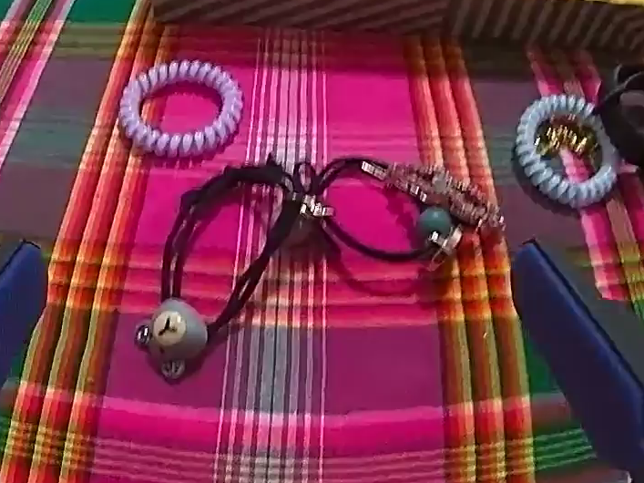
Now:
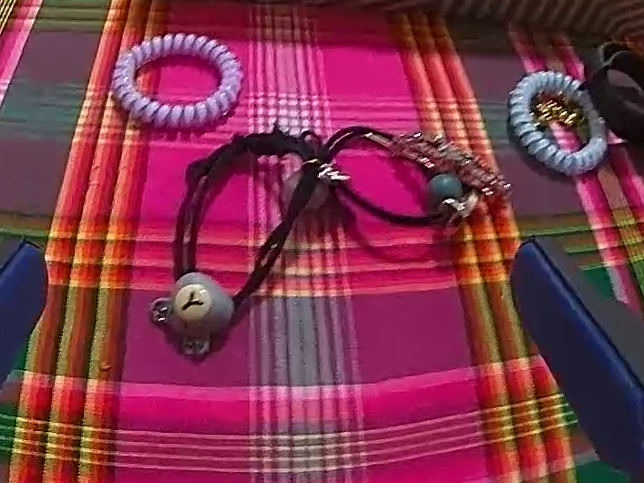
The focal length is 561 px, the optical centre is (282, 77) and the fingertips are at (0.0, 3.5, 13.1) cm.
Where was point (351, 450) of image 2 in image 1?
[309, 477]
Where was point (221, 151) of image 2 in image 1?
[213, 182]
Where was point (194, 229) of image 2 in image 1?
[181, 257]
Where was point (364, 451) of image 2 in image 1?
[323, 479]
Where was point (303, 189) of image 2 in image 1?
[284, 223]
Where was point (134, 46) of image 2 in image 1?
[141, 74]
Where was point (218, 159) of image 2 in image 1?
[209, 190]
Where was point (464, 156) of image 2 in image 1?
[457, 188]
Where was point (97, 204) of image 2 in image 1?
[96, 230]
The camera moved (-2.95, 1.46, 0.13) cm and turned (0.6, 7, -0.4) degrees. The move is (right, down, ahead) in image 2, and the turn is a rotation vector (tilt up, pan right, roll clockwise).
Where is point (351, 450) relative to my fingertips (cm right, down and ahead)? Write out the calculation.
Match in image 1: (309, 477)
Lens distortion: noticeable, but triangulation still works here
With the camera's turn undone = (309, 477) rotated by (-0.6, -7, 0.4) degrees = (237, 487)
Parallax in x = 237 - 351 = -114 px
Pixels from centre = 237 - 282 = -45 px
Depth = (focal length * move right - pixels from centre * move ahead) / parallax = (561 * (-2.95) - (-45) * 0.13) / (-114) = (-1654.95 - (-5.85)) / (-114) = -1649.1 / (-114) = 14.5 cm
Right of the camera ~ 2.1 cm
Down from the camera ~ 11.6 cm
Offset = (right, down, depth) - fingertips = (2.1, 11.6, 14.5) - (0.0, 3.5, 13.1) = (2.1, 8.1, 1.4) cm
If I closed now, would that point be between the fingertips? no
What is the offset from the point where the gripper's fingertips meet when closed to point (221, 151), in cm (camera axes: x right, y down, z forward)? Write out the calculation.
Match in image 1: (213, 182)
Lens distortion: small
With the camera's turn undone = (213, 182) rotated by (-0.6, -7, 0.4) degrees = (141, 190)
Parallax in x = 141 - 221 = -80 px
Pixels from centre = 141 - 282 = -141 px
Depth = (focal length * move right - pixels from centre * move ahead) / parallax = (561 * (-2.95) - (-141) * 0.13) / (-80) = (-1654.95 - (-18.33)) / (-80) = -1636.62 / (-80) = 20.5 cm
Right of the camera = (x - centre x) * depth / focal length = (221 - 282) * 20.5 / 561 = -2.2 cm
Down from the camera = (y - centre y) * depth / focal length = (151 - 77) * 20.5 / 561 = 2.7 cm
Offset = (right, down, depth) - fingertips = (-2.2, 2.7, 20.5) - (0.0, 3.5, 13.1) = (-2.2, -0.8, 7.4) cm
If I closed now, would that point be between the fingertips? no
